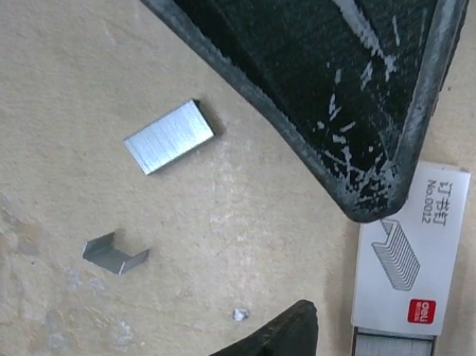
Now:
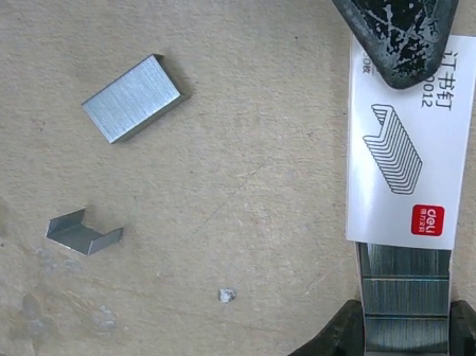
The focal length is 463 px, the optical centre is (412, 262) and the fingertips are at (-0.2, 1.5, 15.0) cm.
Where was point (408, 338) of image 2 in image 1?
[394, 355]
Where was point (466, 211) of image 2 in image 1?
[461, 251]
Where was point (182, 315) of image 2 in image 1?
[198, 332]
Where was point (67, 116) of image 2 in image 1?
[106, 148]
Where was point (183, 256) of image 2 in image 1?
[203, 278]
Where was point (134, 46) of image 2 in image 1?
[174, 91]
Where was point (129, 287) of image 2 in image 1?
[150, 305]
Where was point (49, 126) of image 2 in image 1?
[89, 157]
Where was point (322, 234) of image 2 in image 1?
[332, 261]
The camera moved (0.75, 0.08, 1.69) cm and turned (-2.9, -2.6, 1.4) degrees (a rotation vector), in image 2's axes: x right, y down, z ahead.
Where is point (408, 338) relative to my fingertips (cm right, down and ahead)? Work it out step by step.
In image 1: (394, 355)
Lens distortion: small
Without the rotation = (394, 355) rotated by (2.9, 2.6, -1.4) degrees = (417, 331)
Shift in x = 417 - 408 = 9 px, too small to triangulate
Depth ≈ 14.4 cm
Right of the camera = (x - centre x) · depth / focal length = (408 - 412) · 14.4 / 463 = -0.1 cm
Down from the camera = (y - centre y) · depth / focal length = (338 - 262) · 14.4 / 463 = 2.4 cm
Offset = (right, down, depth) - fingertips = (-0.1, 2.4, 14.4) - (-0.2, 1.5, 15.0) = (0.1, 0.9, -0.6) cm
Between the fingers? yes
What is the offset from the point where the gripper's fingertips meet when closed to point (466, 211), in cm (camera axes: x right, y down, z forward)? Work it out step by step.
In image 1: (461, 251)
Lens distortion: small
Without the rotation = (461, 251) rotated by (2.9, 2.6, -1.4) degrees = (482, 226)
Shift in x = 482 - 466 = 16 px
Pixels from centre = 482 - 412 = 70 px
Depth = (focal length · move right - pixels from centre · move ahead) / shift = (463 · 0.75 - 70 · 1.69) / 16 = (347.25 - 118.3) / 16 = 228.95 / 16 = 14.3 cm
Right of the camera = (x - centre x) · depth / focal length = (466 - 412) · 14.3 / 463 = 1.7 cm
Down from the camera = (y - centre y) · depth / focal length = (211 - 262) · 14.3 / 463 = -1.6 cm
Offset = (right, down, depth) - fingertips = (1.7, -1.6, 14.3) - (-0.2, 1.5, 15.0) = (1.9, -3.1, -0.7) cm
Between the fingers? no
